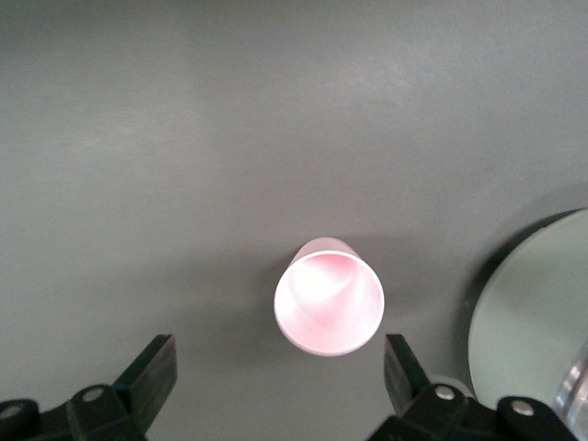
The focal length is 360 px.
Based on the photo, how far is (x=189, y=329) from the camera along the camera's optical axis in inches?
13.58

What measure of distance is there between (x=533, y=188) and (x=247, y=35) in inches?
10.87

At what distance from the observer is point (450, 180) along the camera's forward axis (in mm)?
307

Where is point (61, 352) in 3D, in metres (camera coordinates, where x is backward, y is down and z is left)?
(-0.356, 0.132, 0.238)

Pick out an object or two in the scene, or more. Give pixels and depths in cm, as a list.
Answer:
- small pale-pink plastic cup (329,296): 31.5 cm

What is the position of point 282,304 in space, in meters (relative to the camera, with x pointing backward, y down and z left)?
(-0.259, 0.060, 0.010)

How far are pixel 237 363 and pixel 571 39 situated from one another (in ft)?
1.323

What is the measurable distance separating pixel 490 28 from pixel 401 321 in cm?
26.0

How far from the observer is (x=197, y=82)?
0.990 ft

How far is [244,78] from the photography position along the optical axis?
0.982 ft

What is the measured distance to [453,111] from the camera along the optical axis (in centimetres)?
29.6

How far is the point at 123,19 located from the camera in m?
0.295

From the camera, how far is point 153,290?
33.9 cm

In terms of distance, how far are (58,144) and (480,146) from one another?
0.372 m

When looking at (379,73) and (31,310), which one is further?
(31,310)

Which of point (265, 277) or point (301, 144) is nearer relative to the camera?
point (301, 144)

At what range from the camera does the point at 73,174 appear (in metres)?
0.321

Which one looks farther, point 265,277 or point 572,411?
point 265,277
